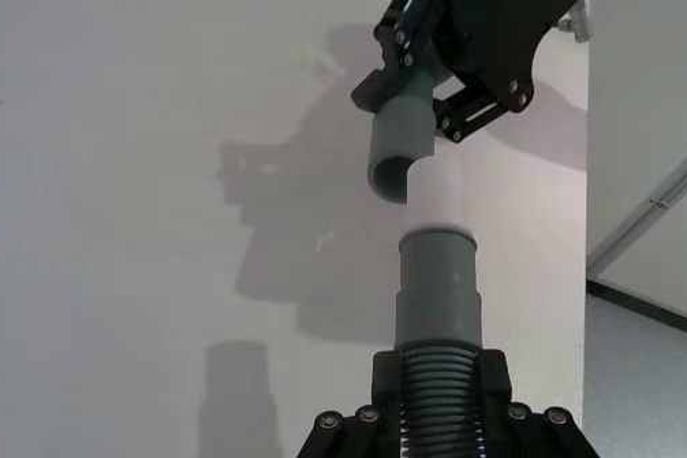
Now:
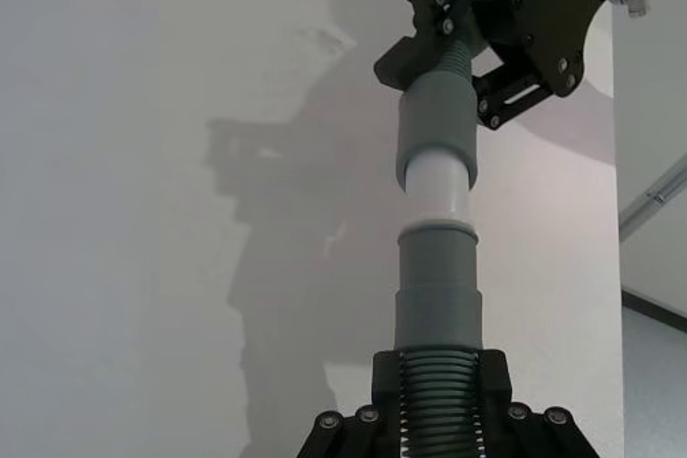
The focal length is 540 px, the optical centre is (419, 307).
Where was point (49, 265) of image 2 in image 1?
[90, 264]
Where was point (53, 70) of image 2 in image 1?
[90, 107]
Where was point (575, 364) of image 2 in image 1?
[539, 345]
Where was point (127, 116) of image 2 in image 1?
[150, 143]
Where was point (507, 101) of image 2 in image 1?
[468, 119]
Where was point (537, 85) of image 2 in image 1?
[494, 104]
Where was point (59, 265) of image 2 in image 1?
[97, 264]
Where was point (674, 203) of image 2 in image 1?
[676, 208]
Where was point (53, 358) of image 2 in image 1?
[94, 336]
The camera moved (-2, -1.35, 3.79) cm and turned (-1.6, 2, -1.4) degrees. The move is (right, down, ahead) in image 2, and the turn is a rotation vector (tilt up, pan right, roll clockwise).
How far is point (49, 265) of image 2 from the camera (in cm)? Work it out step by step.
In image 1: (90, 264)
Lens distortion: small
With the camera's turn undone = (90, 264) rotated by (1.6, -2, 1.4) degrees = (64, 239)
Disparity in y = 239 − 265 = -26 px
Pixels from centre = 239 − 307 = -68 px
Depth = (focal length × move down − pixels from centre × move ahead) ÷ disparity = (540 × (-1.35) − (-68) × 3.79) ÷ (-26) = (-729 − (-257.72)) ÷ (-26) = -471.28 ÷ (-26) = 18.1 cm
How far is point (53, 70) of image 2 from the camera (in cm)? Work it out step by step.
In image 1: (90, 107)
Lens distortion: small
With the camera's turn undone = (90, 107) rotated by (1.6, -2, 1.4) degrees = (65, 76)
Disparity in x = 65 − 53 = 12 px
Pixels from centre = 65 − 419 = -354 px
Depth = (focal length × move right − pixels from centre × move ahead) ÷ disparity = (540 × (-2) − (-354) × 3.79) ÷ 12 = (-1080 − (-1341.66)) ÷ 12 = 261.66 ÷ 12 = 21.8 cm
